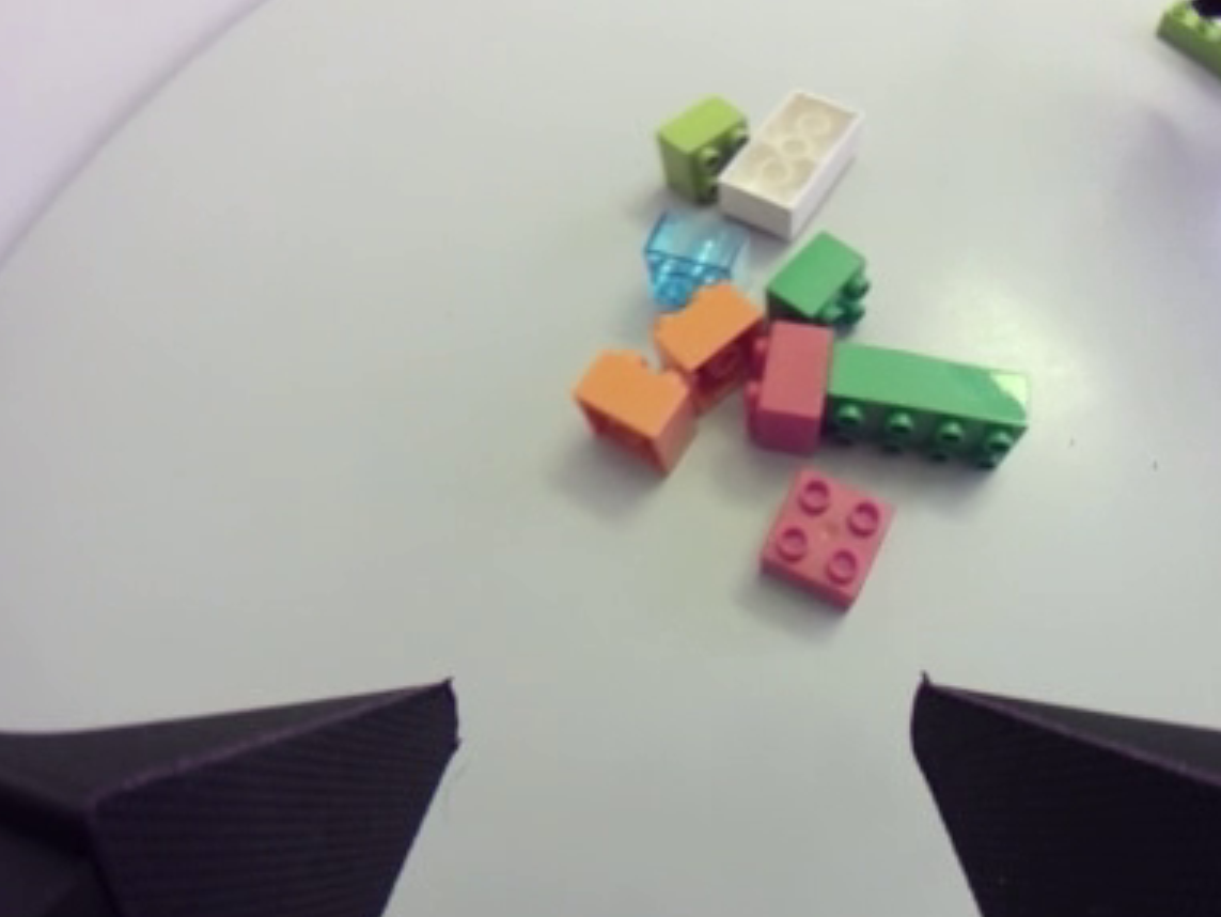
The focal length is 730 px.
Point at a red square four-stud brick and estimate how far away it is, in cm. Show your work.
Location: (828, 533)
Edge pixels: (801, 588), (848, 489)
Size in the image = √((848 − 801)² + (588 − 489)²) = 110 px
Real size ≈ 3.3 cm
Depth = focal length × real size ÷ size in the image = 730 × 3.3 ÷ 110 = 21.9 cm
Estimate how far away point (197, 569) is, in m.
0.255
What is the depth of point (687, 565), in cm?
23.2
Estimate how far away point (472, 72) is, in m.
0.322
